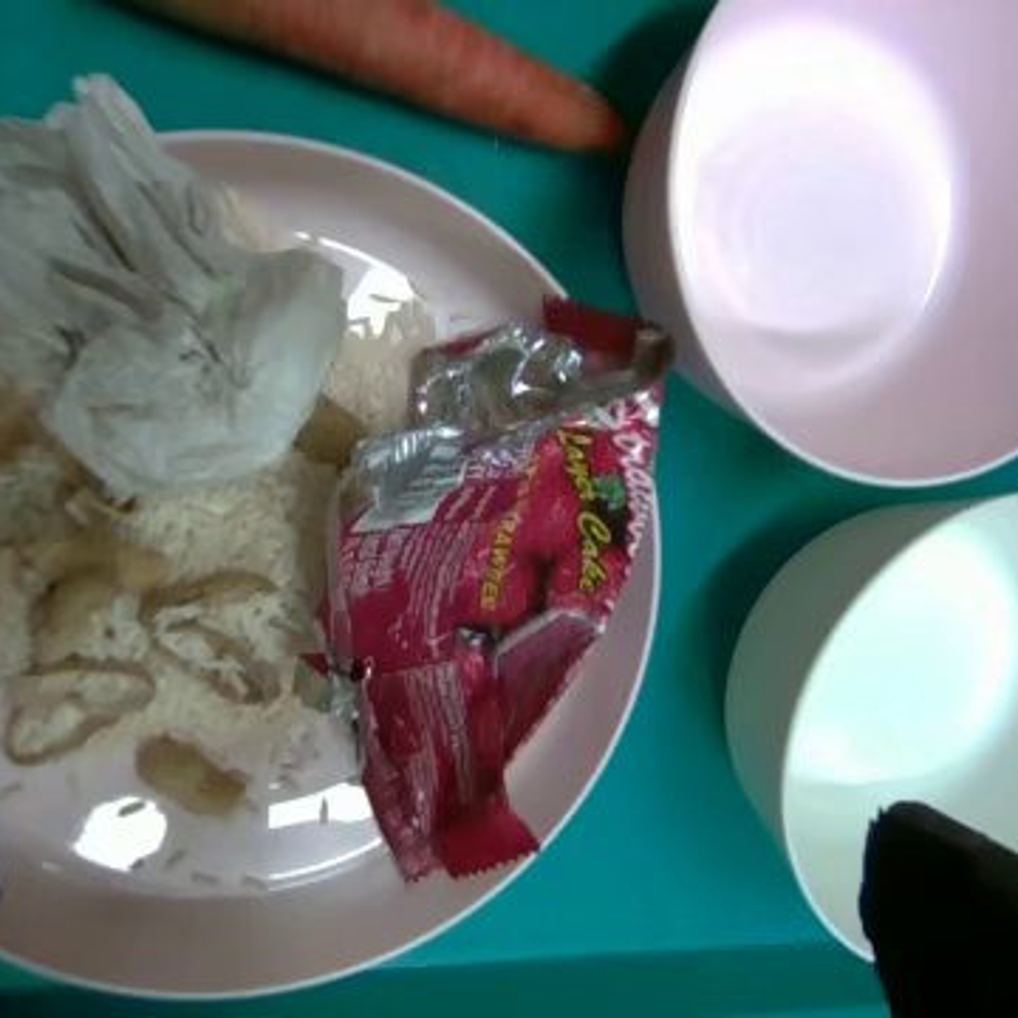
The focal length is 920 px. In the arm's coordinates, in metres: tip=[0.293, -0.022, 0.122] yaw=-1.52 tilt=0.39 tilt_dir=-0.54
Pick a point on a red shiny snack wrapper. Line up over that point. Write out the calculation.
Red shiny snack wrapper: at (493, 510)
Going straight down, the gripper lands at: (323, 616)
Offset right in the picture: about 0.033 m
Offset up in the picture: about 0.021 m
Picture right, in the arm's axes = (cos(yaw), sin(yaw)) = (cos(-1.52), sin(-1.52)) = (0.051, -0.999)
Picture up, in the arm's axes = (-sin(yaw), cos(yaw)) = (0.999, 0.051)
Move = offset right * picture right + offset up * picture up = 0.033 * (0.051, -0.999) + 0.021 * (0.999, 0.051) = (0.023, -0.032) m
Target = tip + move = (0.293, -0.022) + (0.023, -0.032) = (0.316, -0.054) m
Length of the move = sqrt(0.023^2 + (-0.032)^2) = 0.039 m
Lined up before the move (within 0.02 m)? 0.039 >= 0.02, so no
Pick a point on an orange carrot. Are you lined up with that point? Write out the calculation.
Orange carrot: at (524, 97)
Going straight down, the gripper lands at: (323, 616)
Offset right in the picture: about 0.044 m
Offset up in the picture: about 0.106 m
Picture right, in the arm's axes = (cos(yaw), sin(yaw)) = (cos(-1.52), sin(-1.52)) = (0.051, -0.999)
Picture up, in the arm's axes = (-sin(yaw), cos(yaw)) = (0.999, 0.051)
Move = offset right * picture right + offset up * picture up = 0.044 * (0.051, -0.999) + 0.106 * (0.999, 0.051) = (0.108, -0.039) m
Target = tip + move = (0.293, -0.022) + (0.108, -0.039) = (0.401, -0.061) m
Length of the move = sqrt(0.108^2 + (-0.039)^2) = 0.115 m
Lined up (within 0.02 m)? 0.115 >= 0.02, so no
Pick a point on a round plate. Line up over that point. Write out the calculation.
Round plate: at (298, 909)
Going straight down, the gripper lands at: (323, 616)
Offset right in the picture: about -0.004 m
Offset up in the picture: about -0.080 m
Picture right, in the arm's axes = (cos(yaw), sin(yaw)) = (cos(-1.52), sin(-1.52)) = (0.051, -0.999)
Picture up, in the arm's axes = (-sin(yaw), cos(yaw)) = (0.999, 0.051)
Move = offset right * picture right + offset up * picture up = -0.004 * (0.051, -0.999) + (-0.080) * (0.999, 0.051) = (-0.080, 0.000) m
Target = tip + move = (0.293, -0.022) + (-0.080, 0.000) = (0.213, -0.022) m
Length of the move = sqrt((-0.080)^2 + 0.000^2) = 0.080 m
Lined up before the move (within 0.02 m)? 0.080 >= 0.02, so no
